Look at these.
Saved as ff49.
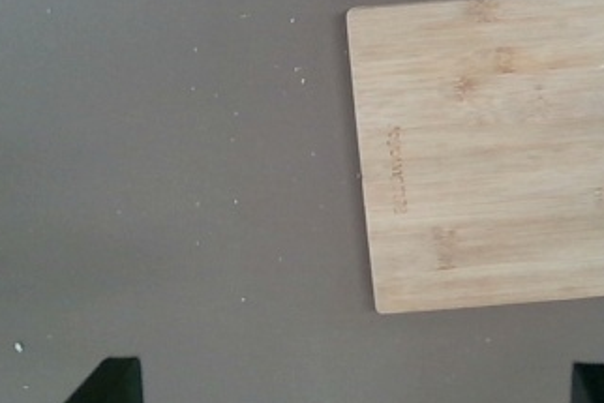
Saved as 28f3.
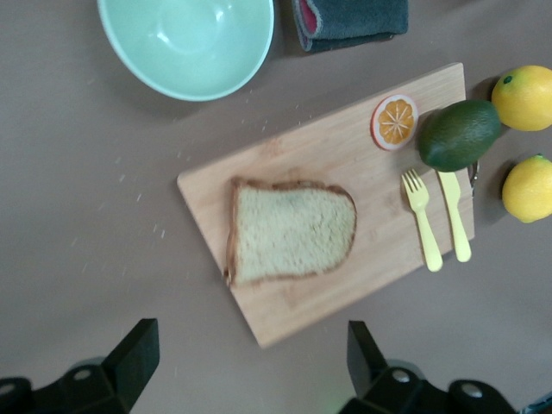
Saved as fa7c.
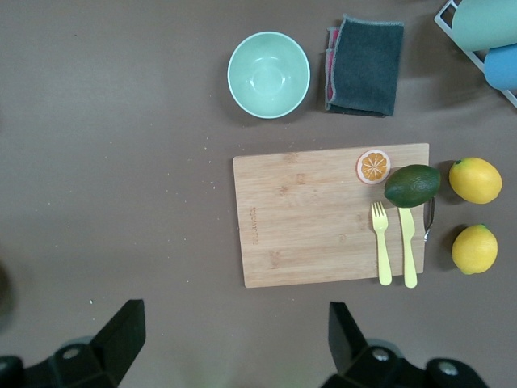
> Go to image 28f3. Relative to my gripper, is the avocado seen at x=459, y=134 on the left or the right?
Right.
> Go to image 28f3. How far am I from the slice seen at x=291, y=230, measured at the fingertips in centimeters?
About 20.7 centimeters.
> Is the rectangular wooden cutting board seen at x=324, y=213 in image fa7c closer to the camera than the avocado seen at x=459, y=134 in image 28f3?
No.
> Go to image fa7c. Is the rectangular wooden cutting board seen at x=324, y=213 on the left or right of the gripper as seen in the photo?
Right.
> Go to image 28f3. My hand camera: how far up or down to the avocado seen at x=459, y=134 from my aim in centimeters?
Up: 11.3 centimeters.
